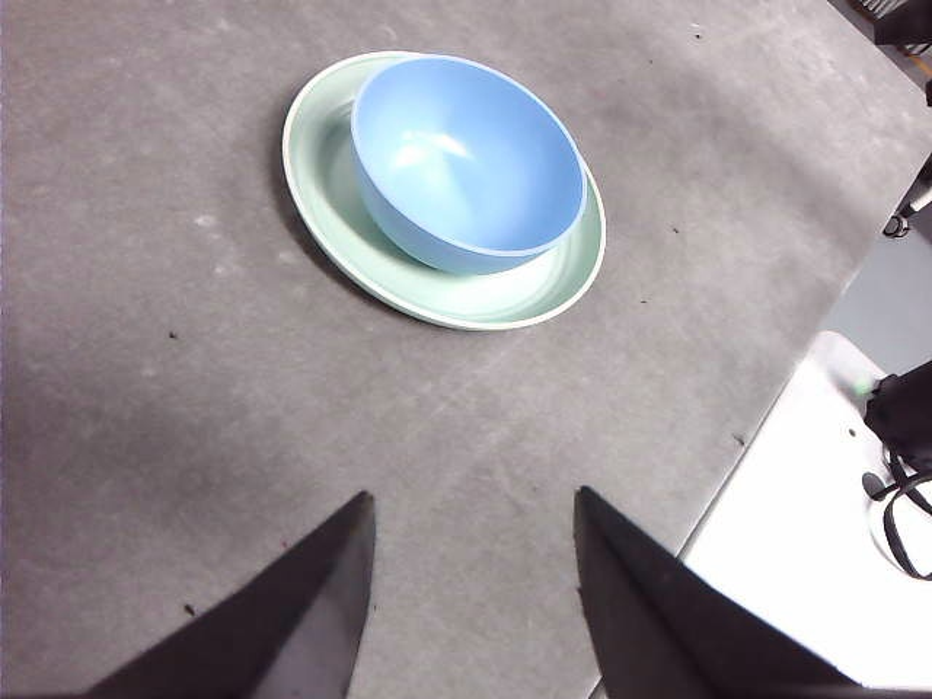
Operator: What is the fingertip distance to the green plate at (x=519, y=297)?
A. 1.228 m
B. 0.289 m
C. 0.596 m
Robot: B.
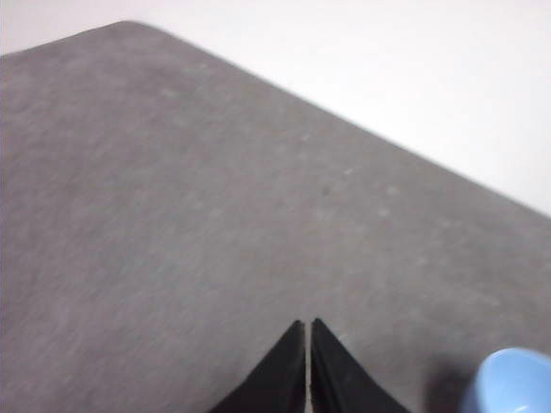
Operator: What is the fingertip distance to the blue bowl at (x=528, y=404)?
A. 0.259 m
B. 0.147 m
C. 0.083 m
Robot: A.
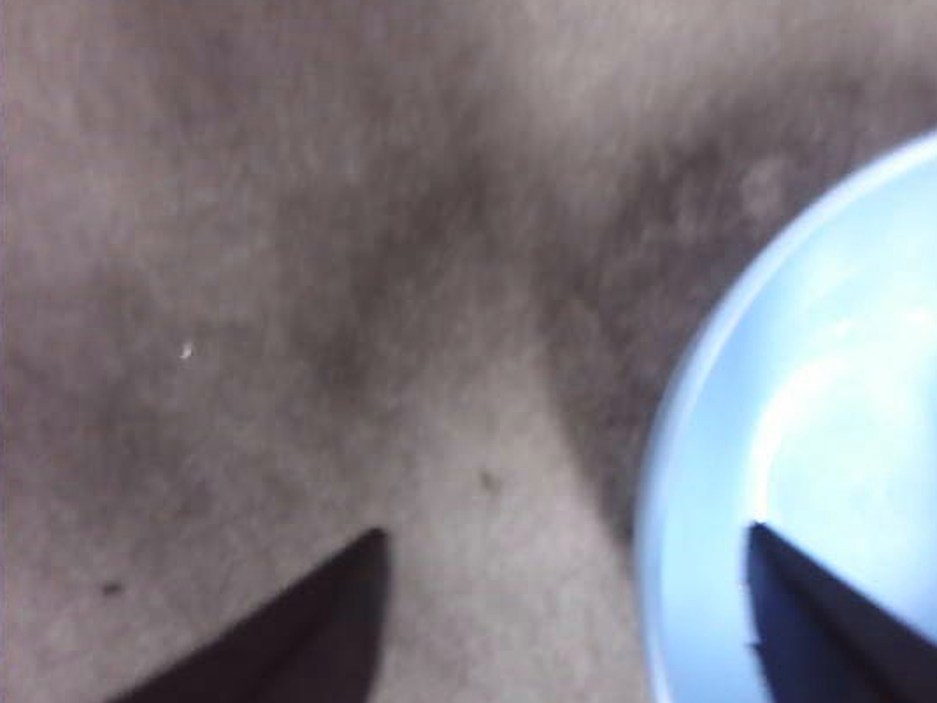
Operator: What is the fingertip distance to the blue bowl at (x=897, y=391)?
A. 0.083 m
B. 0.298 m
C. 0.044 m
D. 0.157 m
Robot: A.
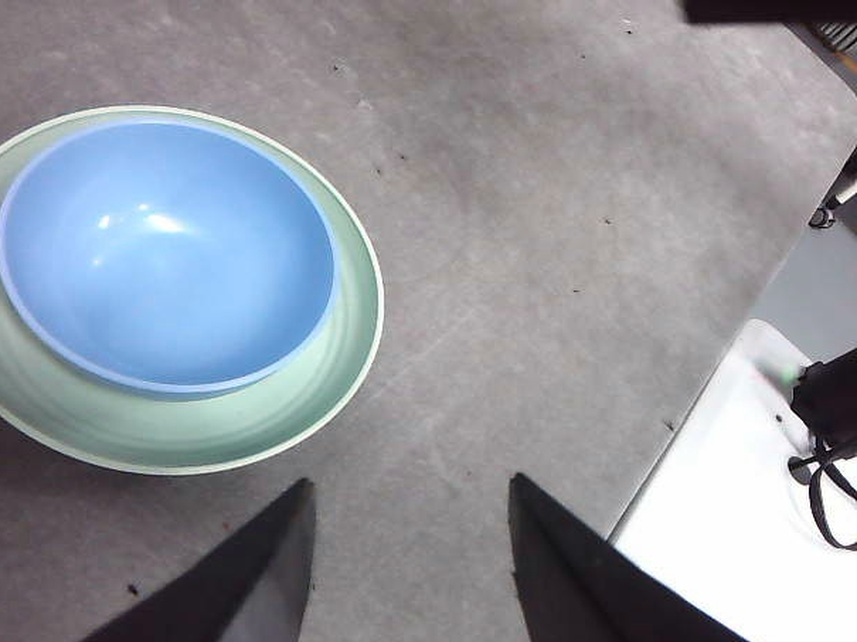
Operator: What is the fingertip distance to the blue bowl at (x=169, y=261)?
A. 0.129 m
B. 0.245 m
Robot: B.
